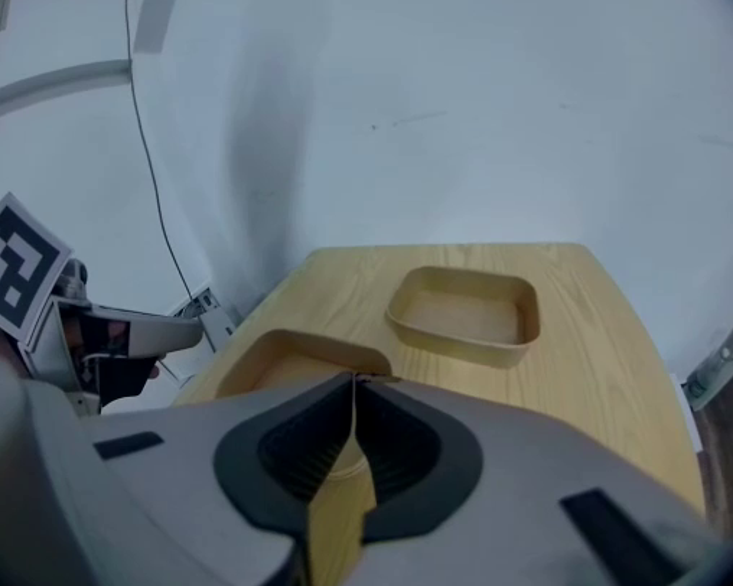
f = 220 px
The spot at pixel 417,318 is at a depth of 27.9 cm.
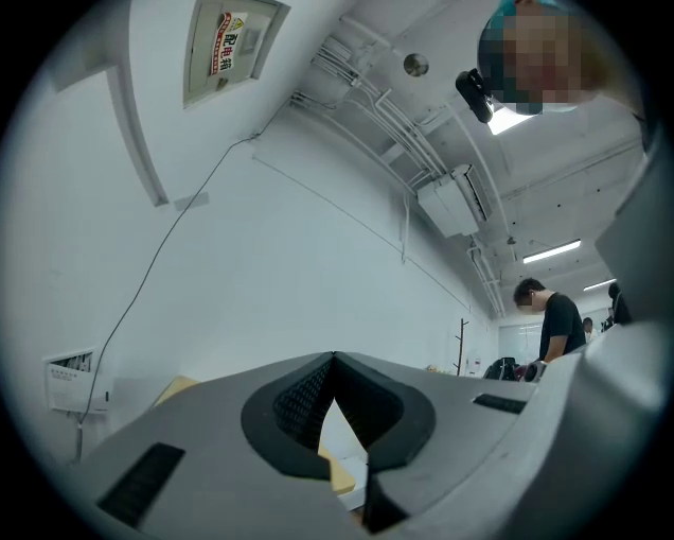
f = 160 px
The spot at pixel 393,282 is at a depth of 142.7 cm.
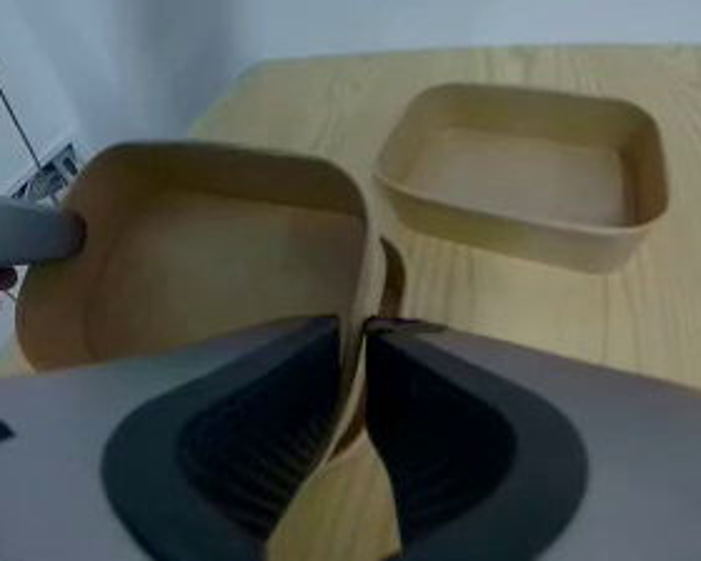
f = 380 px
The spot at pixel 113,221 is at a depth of 17.5 cm.
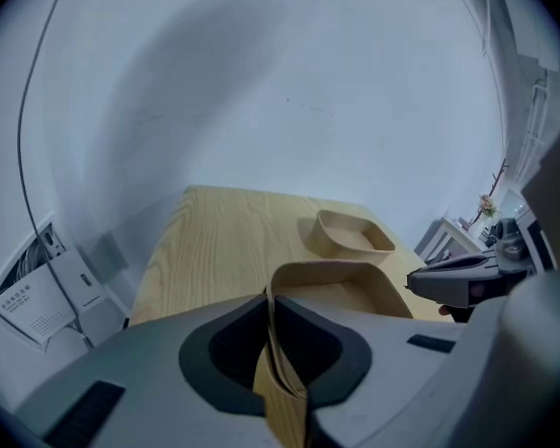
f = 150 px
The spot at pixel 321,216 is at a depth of 30.8 cm.
